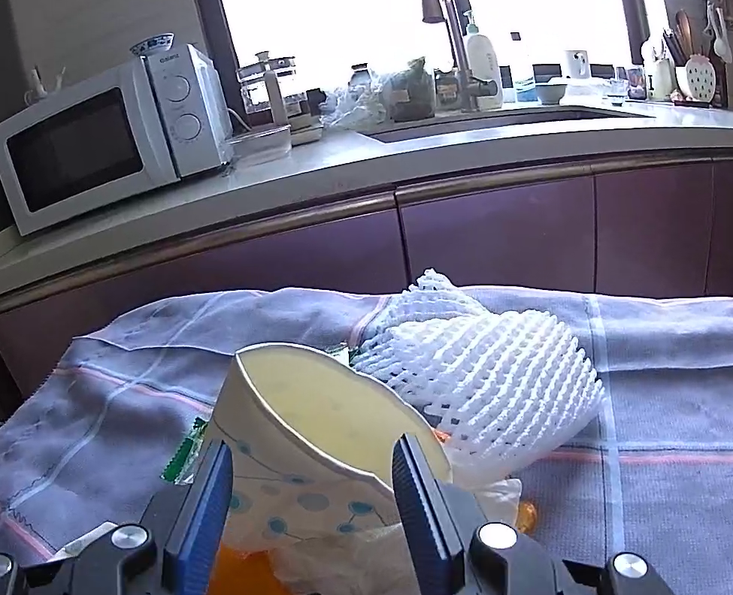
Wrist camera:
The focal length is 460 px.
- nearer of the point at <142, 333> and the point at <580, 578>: point at <580, 578>
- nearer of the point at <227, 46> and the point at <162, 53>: point at <162, 53>
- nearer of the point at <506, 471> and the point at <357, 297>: point at <506, 471>
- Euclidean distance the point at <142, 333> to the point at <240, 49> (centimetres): 102.3
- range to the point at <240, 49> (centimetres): 111.4
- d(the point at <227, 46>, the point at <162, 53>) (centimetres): 46.9
